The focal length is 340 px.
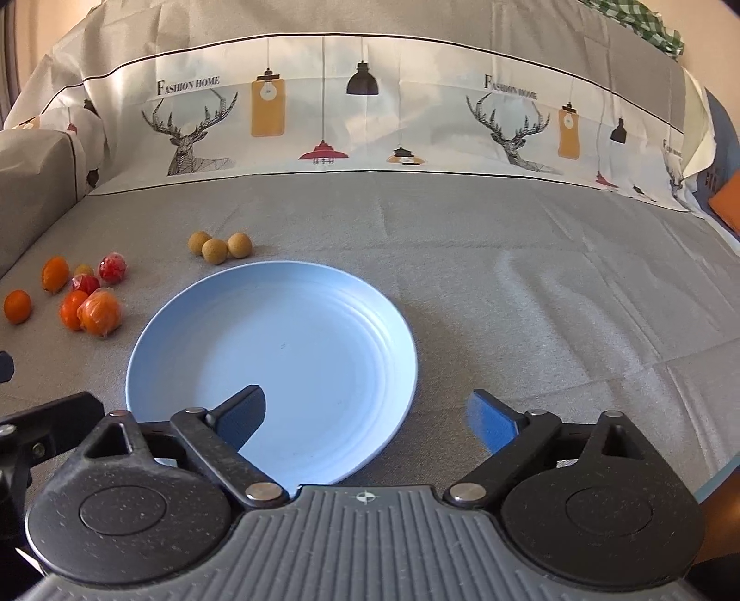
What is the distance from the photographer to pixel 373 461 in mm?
195

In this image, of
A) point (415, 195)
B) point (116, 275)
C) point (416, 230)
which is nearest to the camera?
point (116, 275)

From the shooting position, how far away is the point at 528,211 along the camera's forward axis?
0.454 metres

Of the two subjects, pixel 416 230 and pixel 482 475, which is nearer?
pixel 482 475

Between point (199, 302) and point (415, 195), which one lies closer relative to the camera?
point (199, 302)

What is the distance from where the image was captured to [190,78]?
0.471 meters

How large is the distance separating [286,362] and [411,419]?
0.318 feet

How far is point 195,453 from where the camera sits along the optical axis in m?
0.067

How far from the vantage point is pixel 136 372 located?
197 mm

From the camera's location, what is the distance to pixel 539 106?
0.559 m

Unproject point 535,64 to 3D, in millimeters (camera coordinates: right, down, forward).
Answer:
(347, -500, 514)

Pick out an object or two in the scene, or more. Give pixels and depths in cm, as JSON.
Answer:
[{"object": "empty light blue plate", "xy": [278, 352], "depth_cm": 24.9}]

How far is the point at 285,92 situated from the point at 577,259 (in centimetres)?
53.6

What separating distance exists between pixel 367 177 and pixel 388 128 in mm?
155

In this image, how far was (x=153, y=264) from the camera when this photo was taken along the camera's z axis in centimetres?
32.6

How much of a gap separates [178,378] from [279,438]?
0.291 ft

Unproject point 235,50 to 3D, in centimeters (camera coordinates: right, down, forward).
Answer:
(-23.2, -46.1, 45.8)

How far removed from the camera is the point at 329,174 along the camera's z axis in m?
0.494
